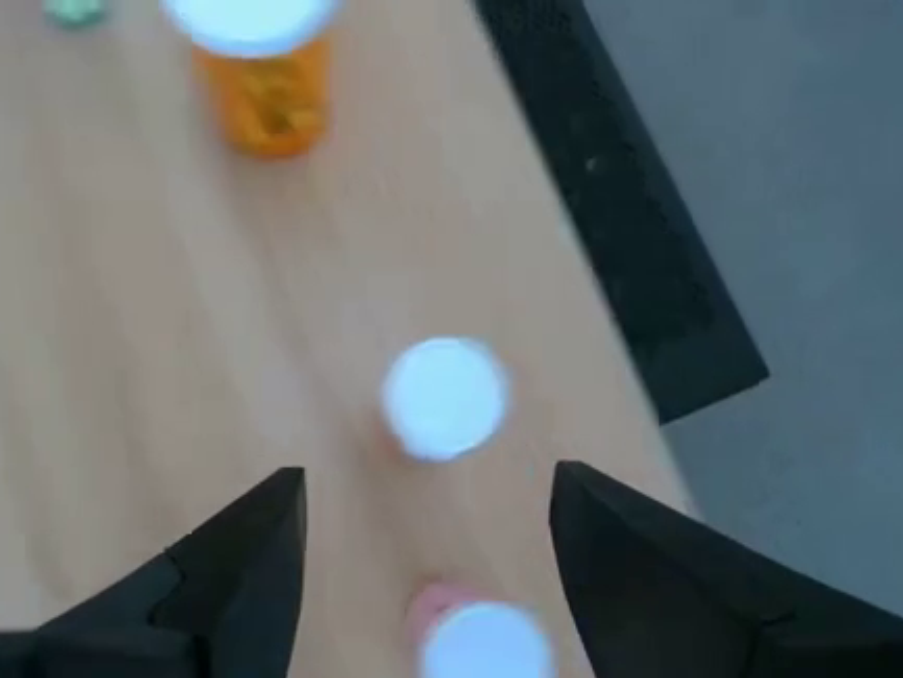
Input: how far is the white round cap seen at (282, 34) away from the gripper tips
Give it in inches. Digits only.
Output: 4.6
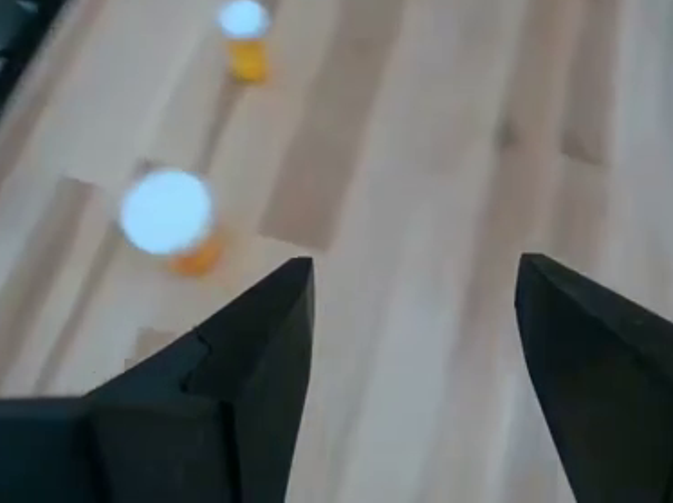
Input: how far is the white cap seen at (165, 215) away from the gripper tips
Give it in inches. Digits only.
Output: 8.6
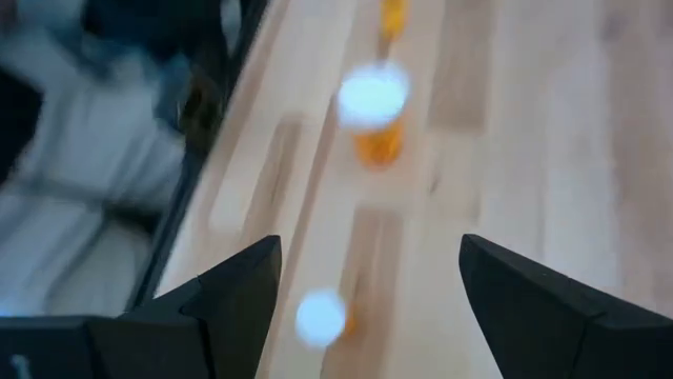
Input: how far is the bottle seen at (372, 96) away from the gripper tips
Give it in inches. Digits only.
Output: 5.5
